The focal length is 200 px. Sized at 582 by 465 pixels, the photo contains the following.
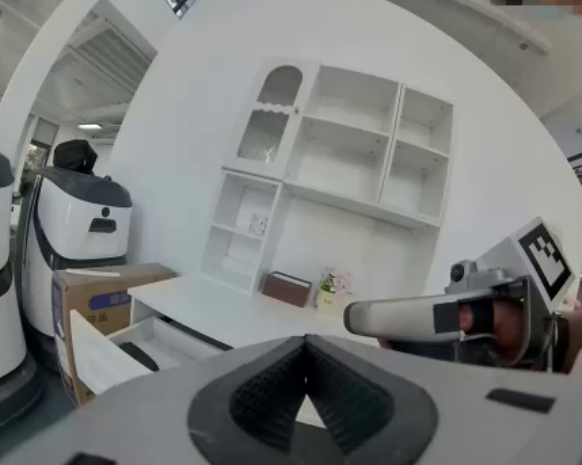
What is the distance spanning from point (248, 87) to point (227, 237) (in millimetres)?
973

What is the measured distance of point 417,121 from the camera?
0.955 m

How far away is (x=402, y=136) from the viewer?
98.8cm

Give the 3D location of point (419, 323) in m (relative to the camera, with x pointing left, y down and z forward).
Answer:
(-0.080, 0.058, 0.109)

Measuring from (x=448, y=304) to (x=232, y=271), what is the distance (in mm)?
1079

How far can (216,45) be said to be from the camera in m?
1.231

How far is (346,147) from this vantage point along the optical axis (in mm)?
995

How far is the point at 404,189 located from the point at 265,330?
37.03 inches

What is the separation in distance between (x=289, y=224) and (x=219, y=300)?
0.531 meters

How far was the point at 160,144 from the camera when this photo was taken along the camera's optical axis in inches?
49.63

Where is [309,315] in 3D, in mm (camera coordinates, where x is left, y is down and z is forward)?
(-77, 344, 812)

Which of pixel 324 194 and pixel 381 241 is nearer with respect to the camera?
pixel 324 194

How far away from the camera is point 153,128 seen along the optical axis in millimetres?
1286

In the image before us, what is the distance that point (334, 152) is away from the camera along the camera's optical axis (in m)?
1.035

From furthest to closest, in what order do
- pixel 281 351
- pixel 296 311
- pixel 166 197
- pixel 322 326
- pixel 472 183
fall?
pixel 166 197, pixel 472 183, pixel 296 311, pixel 322 326, pixel 281 351

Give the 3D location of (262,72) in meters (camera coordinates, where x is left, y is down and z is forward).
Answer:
(0.150, -0.802, 0.866)

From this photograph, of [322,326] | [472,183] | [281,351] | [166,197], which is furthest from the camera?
[166,197]

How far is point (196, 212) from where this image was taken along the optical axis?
3.856ft

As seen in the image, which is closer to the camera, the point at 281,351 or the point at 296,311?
the point at 281,351

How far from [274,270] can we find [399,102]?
3.397ft

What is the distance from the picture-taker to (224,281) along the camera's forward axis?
89.0cm

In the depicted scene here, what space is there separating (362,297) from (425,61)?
1.593 metres

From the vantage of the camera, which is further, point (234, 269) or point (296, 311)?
point (234, 269)
